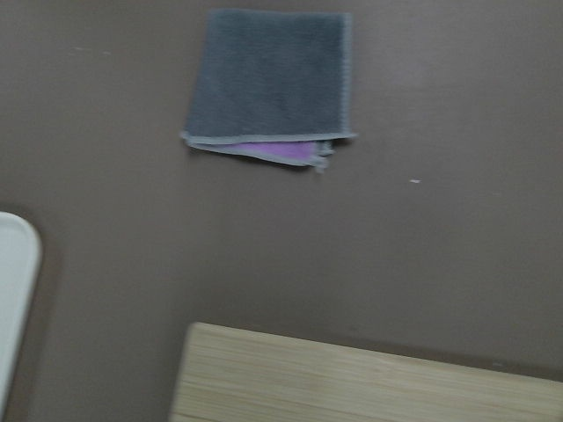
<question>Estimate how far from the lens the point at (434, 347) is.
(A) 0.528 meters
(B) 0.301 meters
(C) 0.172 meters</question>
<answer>(B)</answer>
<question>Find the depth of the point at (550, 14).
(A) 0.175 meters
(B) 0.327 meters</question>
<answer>(B)</answer>
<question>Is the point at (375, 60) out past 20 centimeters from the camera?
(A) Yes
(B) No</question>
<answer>(A)</answer>
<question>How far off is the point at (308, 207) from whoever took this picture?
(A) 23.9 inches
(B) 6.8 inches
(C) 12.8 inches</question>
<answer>(C)</answer>
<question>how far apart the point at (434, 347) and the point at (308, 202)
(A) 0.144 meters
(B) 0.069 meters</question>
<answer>(A)</answer>
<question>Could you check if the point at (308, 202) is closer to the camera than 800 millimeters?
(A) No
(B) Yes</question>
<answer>(B)</answer>
